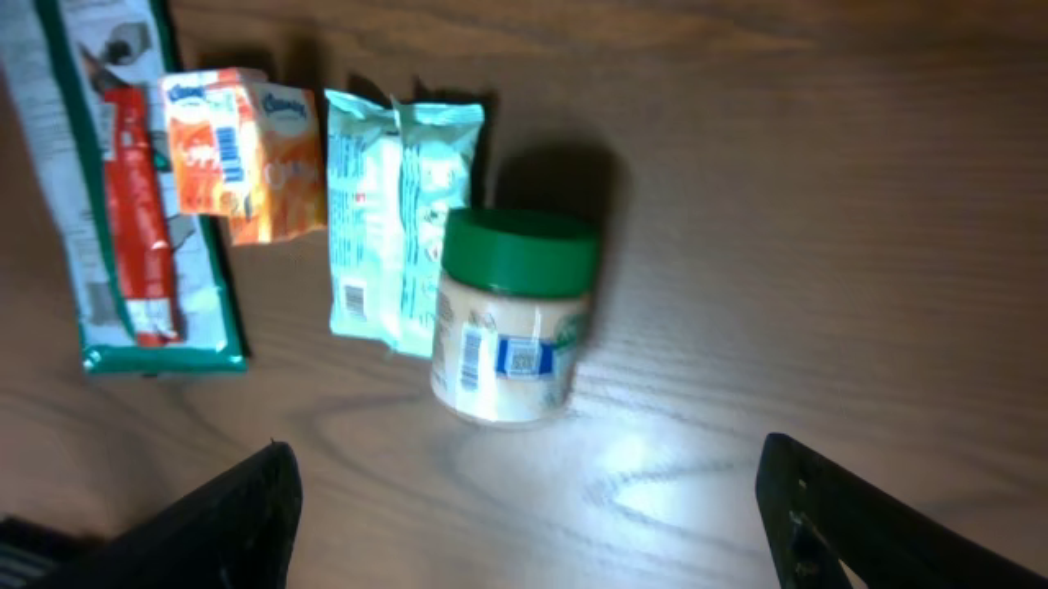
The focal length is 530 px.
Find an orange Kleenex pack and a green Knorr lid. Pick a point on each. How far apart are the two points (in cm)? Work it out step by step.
Orange Kleenex pack: pixel (241, 120), depth ≈ 23.6 cm
Green Knorr lid: pixel (518, 252), depth ≈ 20.2 cm
Offset in the image plane ≈ 13.9 cm
Depth offset = 23.6 − 20.2 = 3.4 cm
Distance = √(offset in the image plane² + depth offset²) = √(13.9² + 3.4²) = 14.3 cm
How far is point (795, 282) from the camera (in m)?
0.233
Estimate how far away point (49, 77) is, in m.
0.315
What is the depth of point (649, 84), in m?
0.230
